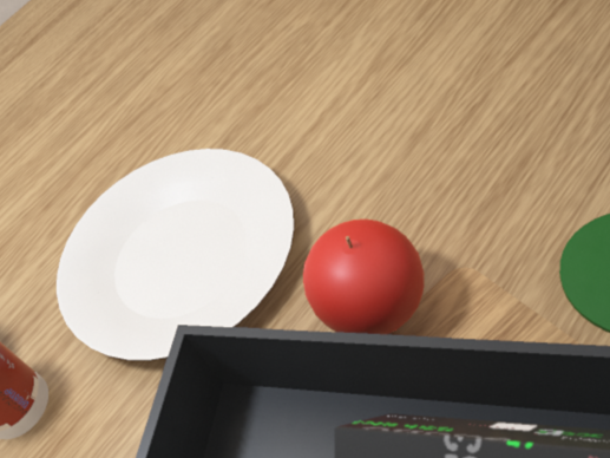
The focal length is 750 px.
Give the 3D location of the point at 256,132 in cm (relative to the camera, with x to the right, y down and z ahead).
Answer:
(-4.4, -8.7, 67.4)

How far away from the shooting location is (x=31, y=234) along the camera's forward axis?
675mm

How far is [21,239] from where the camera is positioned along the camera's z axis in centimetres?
67.5

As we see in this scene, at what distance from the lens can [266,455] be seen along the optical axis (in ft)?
1.586

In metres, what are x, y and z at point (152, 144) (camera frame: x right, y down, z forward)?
(-0.146, -0.081, 0.704)

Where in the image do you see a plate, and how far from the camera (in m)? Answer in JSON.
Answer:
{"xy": [174, 252], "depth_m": 0.609}

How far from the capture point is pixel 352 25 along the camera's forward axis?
72.9cm

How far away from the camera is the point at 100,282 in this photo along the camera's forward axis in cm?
60.5

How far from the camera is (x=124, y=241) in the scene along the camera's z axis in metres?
0.631

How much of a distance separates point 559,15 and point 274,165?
28.0 centimetres

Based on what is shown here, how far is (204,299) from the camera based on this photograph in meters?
0.572

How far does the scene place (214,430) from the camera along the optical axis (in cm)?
50.4
